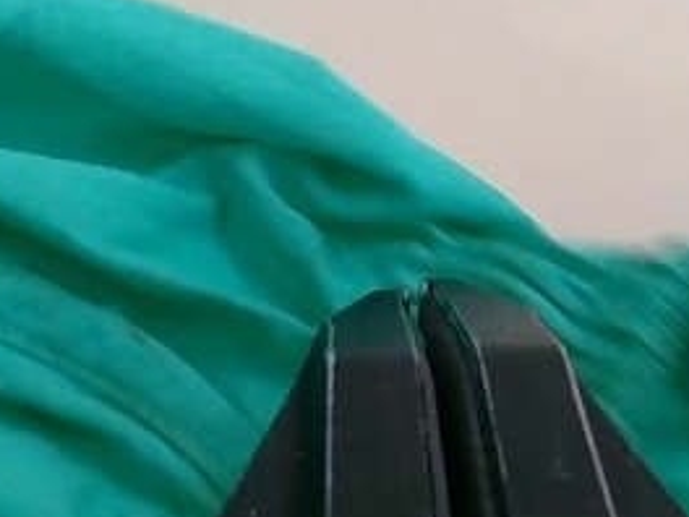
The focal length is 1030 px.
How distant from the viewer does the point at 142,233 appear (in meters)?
0.114

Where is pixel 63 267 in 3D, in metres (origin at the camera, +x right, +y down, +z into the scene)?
(-0.031, 0.001, 0.113)

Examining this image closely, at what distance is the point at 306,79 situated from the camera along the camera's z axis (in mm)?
119

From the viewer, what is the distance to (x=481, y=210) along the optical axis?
0.369 ft

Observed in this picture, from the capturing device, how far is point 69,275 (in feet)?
0.368

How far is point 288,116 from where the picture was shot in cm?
11.6

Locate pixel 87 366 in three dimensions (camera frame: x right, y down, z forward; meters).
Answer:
(-0.026, 0.011, 0.105)

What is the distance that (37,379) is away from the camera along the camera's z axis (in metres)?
0.103

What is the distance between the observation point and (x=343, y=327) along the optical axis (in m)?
0.078

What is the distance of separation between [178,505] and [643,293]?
0.184 feet

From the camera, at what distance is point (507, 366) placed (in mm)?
72

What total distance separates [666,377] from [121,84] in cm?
7.2

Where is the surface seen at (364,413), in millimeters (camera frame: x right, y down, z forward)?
(1, 10, 68)

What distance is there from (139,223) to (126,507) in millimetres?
34

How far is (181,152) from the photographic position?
12.0 centimetres
